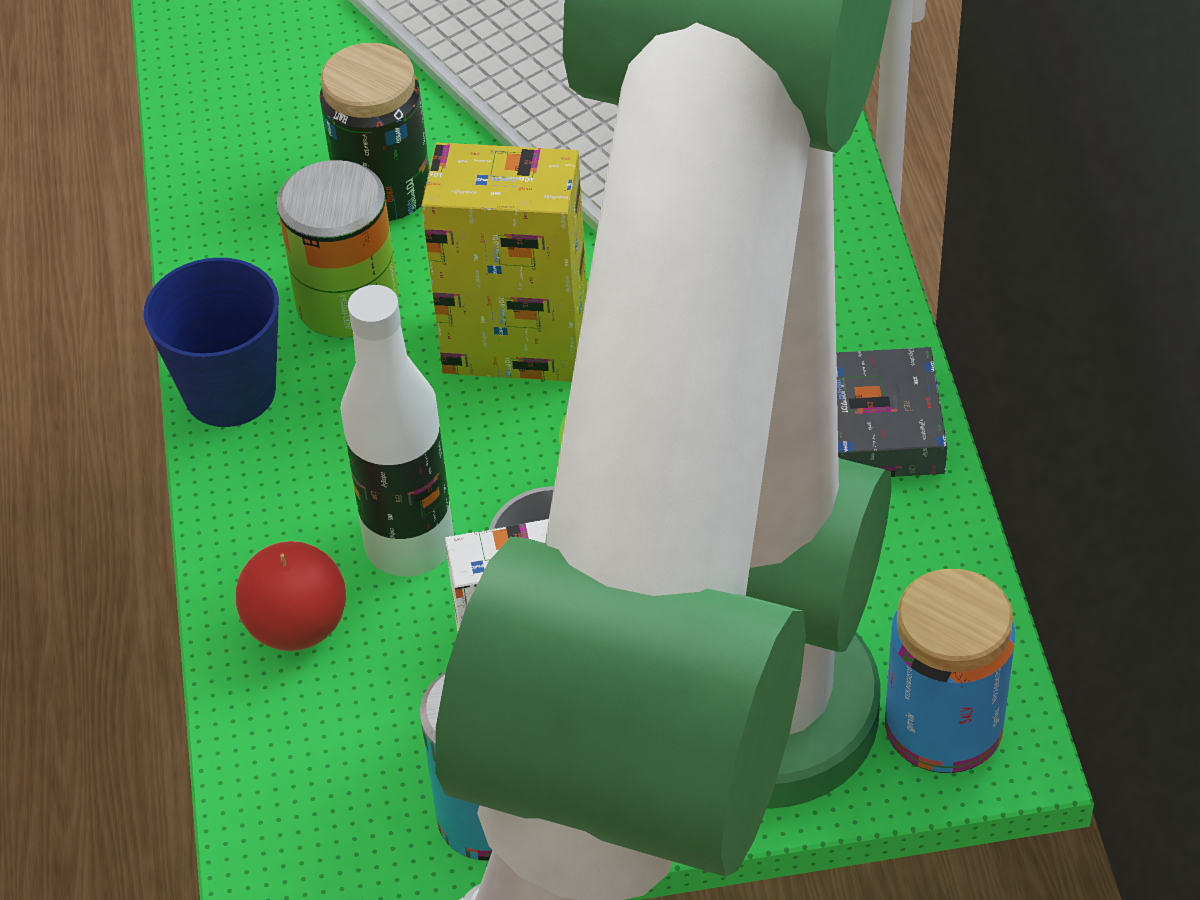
Which is closer: the spot at (579, 797), the spot at (401, 130)? Tell me briefly.
Should be the spot at (579, 797).

The jar near (949, 670) from the box near (506, 259), distance? Roughly is fine. Tell me briefly.
About 0.4 m.

Does the jar near (949, 670) lie farther from the camera than the spot at (864, 375)? True or false?
false

Depth-wise, the spot at (559, 584) or the box near (506, 259): which comes first? Tell me briefly.
The spot at (559, 584) is in front.

